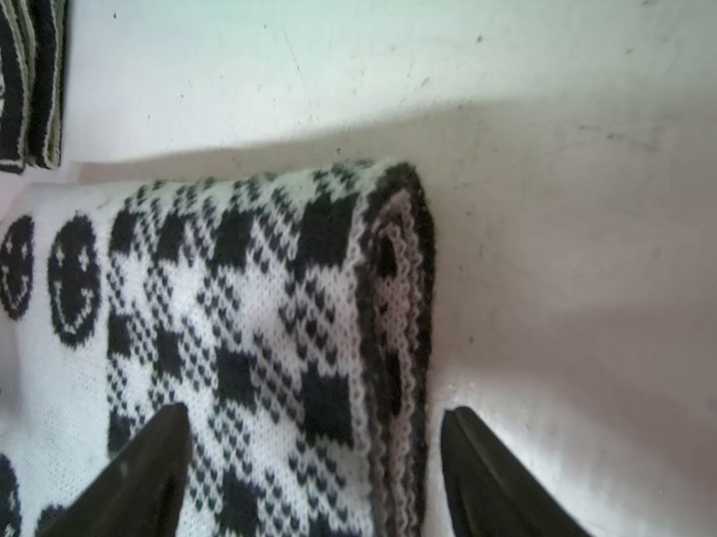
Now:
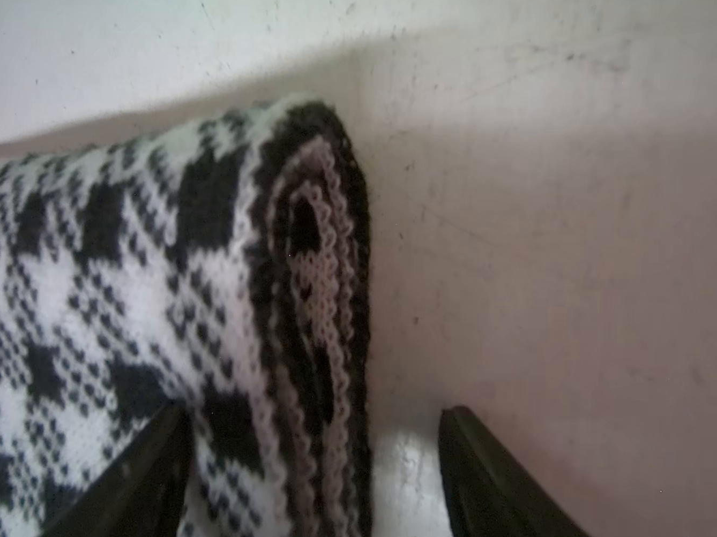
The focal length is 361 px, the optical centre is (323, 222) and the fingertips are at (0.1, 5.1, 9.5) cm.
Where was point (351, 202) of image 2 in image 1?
[421, 239]
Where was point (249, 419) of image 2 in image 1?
[346, 396]
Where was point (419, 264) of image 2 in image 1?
[475, 293]
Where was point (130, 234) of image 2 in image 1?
[256, 249]
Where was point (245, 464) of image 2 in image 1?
[334, 438]
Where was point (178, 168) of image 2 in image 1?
[300, 205]
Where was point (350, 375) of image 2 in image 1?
[415, 378]
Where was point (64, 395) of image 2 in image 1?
[183, 372]
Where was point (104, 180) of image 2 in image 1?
[234, 208]
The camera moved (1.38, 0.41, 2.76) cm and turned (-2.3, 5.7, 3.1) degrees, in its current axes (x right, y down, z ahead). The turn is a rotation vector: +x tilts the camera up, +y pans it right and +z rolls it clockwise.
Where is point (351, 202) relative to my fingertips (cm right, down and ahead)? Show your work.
Match in image 1: (421, 239)
Lens distortion: small
With the camera's turn undone = (421, 239) rotated by (2.3, -5.7, -3.1) degrees = (384, 220)
Parallax in x = 384 − 351 = 33 px
Pixels from centre = 384 − 323 = 61 px
Depth = (focal length × move right − pixels from centre × move ahead) ÷ parallax = (361 × 1.38 − 61 × 2.76) ÷ 33 = (498.18 − 168.36) ÷ 33 = 329.82 ÷ 33 = 10.0 cm
Right of the camera = (x − centre x) × depth ÷ focal length = (351 − 323) × 10.0 ÷ 361 = 0.8 cm
Down from the camera = (y − centre y) × depth ÷ focal length = (202 − 222) × 10.0 ÷ 361 = -0.6 cm
From the fingertips = (right, down, depth) − fingertips = (0.8, -0.6, 10.0) − (0.1, 5.1, 9.5) = (0.7, -5.7, 0.5) cm
Between the fingers? no
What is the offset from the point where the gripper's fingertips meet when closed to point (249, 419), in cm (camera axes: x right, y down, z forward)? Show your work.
Match in image 1: (346, 396)
Lens distortion: small
With the camera's turn undone = (346, 396) rotated by (2.3, -5.7, -3.1) degrees = (319, 378)
Parallax in x = 319 − 249 = 70 px
Pixels from centre = 319 − 323 = -4 px
Depth = (focal length × move right − pixels from centre × move ahead) ÷ parallax = (361 × 1.38 − (-4) × 2.76) ÷ 70 = (498.18 − (-11.04)) ÷ 70 = 509.22 ÷ 70 = 7.3 cm
Right of the camera ≈ -1.5 cm
Down from the camera ≈ 3.7 cm
From the fingertips = (right, down, depth) − fingertips = (-1.5, 3.7, 7.3) − (0.1, 5.1, 9.5) = (-1.6, -1.4, -2.2) cm
Between the fingers? no
